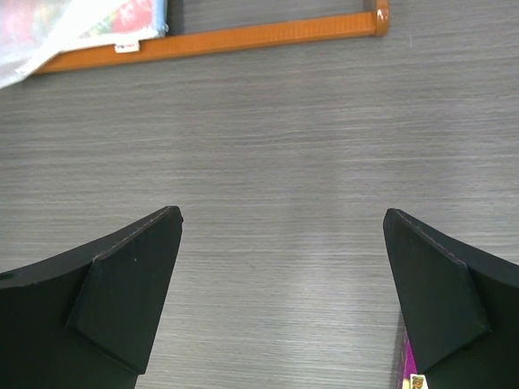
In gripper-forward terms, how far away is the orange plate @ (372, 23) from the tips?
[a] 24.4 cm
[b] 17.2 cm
[a]

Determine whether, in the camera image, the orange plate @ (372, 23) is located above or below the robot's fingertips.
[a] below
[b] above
[b]

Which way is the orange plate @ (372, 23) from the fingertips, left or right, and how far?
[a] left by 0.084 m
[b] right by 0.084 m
[b]

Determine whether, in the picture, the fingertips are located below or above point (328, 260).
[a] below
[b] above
[b]

